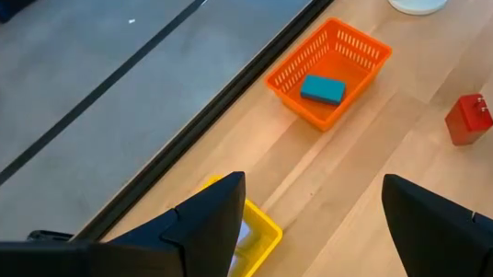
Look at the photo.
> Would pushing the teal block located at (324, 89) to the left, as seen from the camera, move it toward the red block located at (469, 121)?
no
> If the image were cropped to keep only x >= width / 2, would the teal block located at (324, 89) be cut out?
no
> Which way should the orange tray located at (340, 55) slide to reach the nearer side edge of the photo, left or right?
right
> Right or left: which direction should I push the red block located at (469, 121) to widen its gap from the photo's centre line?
right
